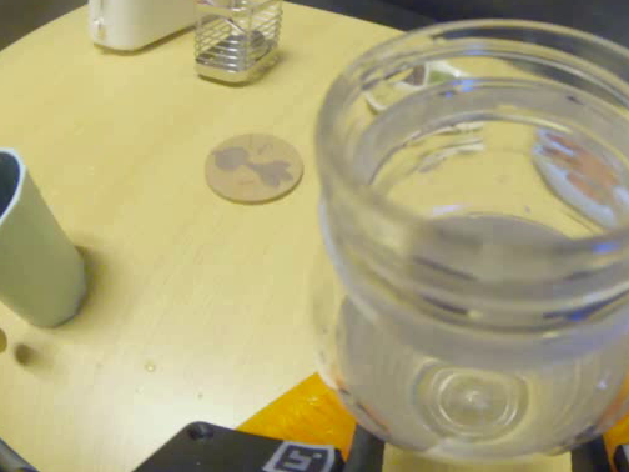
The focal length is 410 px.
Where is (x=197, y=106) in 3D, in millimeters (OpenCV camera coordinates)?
(-131, -142, 398)

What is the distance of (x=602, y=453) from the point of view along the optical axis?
0.207 feet

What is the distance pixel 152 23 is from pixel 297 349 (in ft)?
1.59

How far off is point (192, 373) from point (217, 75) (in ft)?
1.12

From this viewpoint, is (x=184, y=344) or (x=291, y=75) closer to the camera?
(x=184, y=344)

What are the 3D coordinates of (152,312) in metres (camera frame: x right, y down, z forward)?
(-0.114, 0.059, 0.259)

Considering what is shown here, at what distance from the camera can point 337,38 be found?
510 mm

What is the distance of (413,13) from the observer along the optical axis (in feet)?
2.09

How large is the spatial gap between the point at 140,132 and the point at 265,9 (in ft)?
0.63

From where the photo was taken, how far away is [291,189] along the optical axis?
1.066 ft

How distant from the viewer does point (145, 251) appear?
0.947 feet

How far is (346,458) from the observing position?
0.275 ft

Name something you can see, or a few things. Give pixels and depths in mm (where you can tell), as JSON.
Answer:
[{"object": "wire basket", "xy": [238, 33]}, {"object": "cup", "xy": [9, 236]}, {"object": "coaster", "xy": [253, 167], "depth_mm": 336}, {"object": "bottle", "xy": [504, 225]}]

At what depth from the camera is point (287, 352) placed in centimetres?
24.3

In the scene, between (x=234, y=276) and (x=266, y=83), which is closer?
(x=234, y=276)

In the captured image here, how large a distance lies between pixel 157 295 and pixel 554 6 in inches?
28.68

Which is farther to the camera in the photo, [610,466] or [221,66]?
[221,66]

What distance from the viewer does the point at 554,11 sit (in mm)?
504
